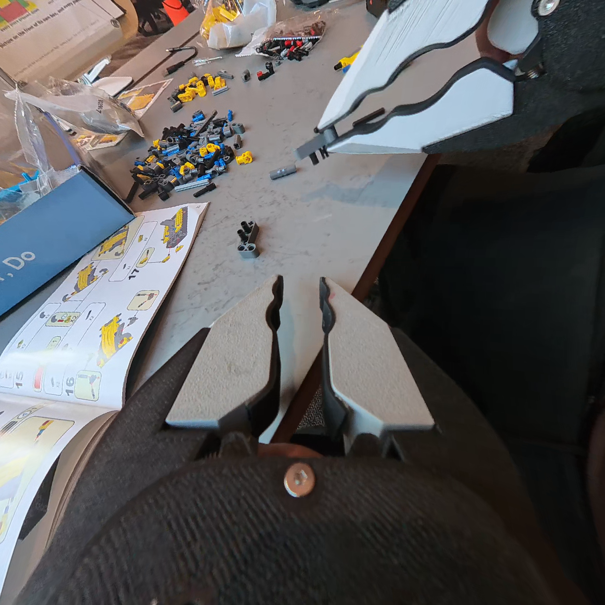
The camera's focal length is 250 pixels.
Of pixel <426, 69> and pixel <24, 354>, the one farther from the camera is pixel <426, 69>.
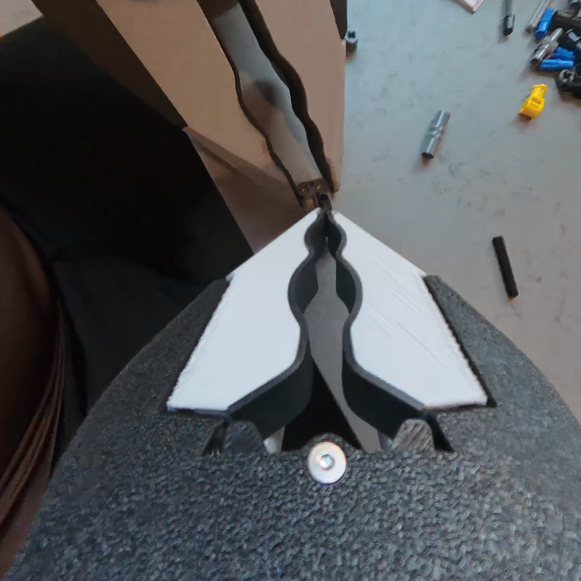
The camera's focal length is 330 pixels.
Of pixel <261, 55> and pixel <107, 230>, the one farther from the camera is pixel <107, 230>.
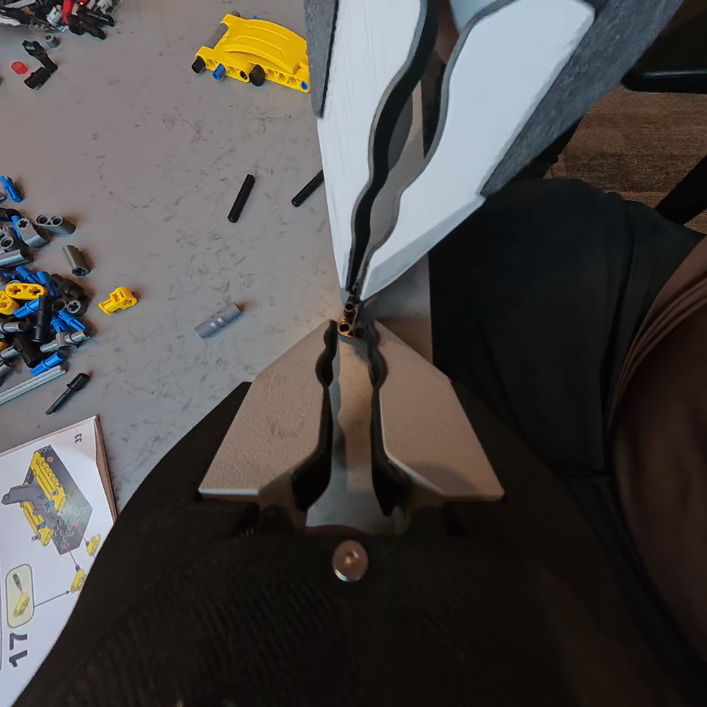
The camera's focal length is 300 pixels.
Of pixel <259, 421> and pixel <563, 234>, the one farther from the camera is pixel <563, 234>.
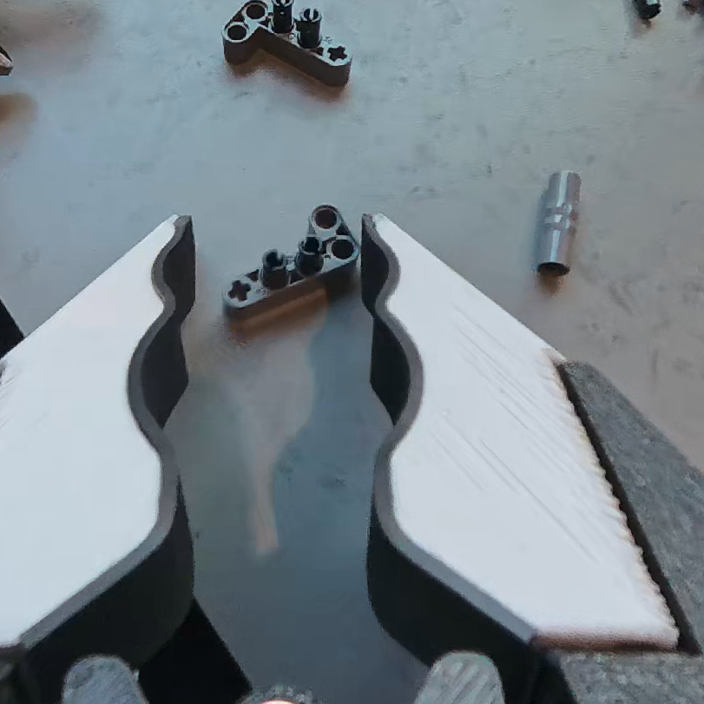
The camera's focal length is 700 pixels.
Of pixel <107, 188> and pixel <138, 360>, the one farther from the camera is pixel <107, 188>.
